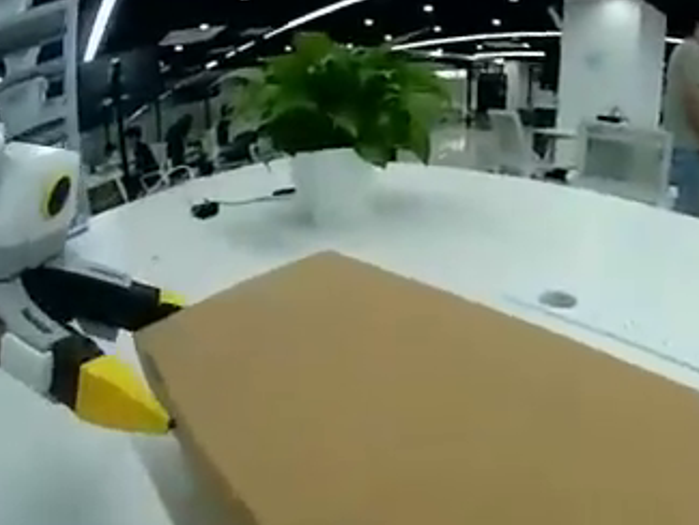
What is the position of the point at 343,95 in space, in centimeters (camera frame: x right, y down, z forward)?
(-2.2, -25.4, 66.3)

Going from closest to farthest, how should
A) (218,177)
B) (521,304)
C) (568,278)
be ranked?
(521,304)
(568,278)
(218,177)

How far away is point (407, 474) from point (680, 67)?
264.8 cm

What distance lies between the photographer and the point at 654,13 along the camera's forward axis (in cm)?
414.0

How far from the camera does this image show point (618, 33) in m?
4.29

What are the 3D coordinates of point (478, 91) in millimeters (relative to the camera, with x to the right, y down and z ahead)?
(1656, -2499, 5987)

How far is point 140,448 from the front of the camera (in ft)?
0.95

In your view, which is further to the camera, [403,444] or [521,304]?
[521,304]

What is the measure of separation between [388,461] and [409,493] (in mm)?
14

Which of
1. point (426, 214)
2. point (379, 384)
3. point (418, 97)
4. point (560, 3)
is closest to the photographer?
point (379, 384)

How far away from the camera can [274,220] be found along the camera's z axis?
0.86 m

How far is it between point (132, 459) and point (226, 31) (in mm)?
7222

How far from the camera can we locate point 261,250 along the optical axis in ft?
2.26

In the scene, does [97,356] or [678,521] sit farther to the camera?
[97,356]

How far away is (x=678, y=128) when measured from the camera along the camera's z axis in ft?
6.31

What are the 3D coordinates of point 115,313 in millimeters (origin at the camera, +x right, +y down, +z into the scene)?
(-155, 23, 268)

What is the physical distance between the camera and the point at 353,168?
2.374 ft

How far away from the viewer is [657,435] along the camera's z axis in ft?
0.36

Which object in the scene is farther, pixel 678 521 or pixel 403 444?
pixel 403 444

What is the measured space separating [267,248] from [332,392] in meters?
0.54

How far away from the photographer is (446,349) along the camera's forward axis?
0.18 m

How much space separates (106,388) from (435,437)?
14.5 cm

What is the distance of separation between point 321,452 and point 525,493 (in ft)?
0.22
